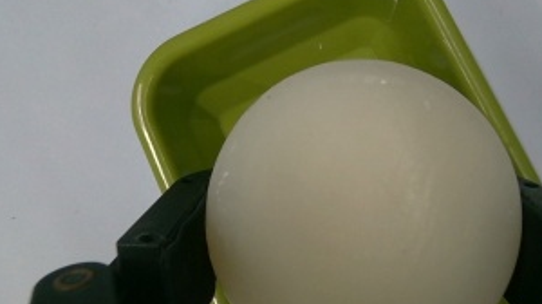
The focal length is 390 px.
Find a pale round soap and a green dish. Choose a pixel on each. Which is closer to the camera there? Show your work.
Pale round soap: at (364, 218), depth ≈ 6.7 cm
Green dish: at (360, 9), depth ≈ 12.2 cm
Compare the depths: 6.7 < 12.2
Closer to the camera: pale round soap
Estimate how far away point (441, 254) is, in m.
0.067
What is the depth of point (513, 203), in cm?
7.4
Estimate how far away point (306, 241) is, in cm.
6.8
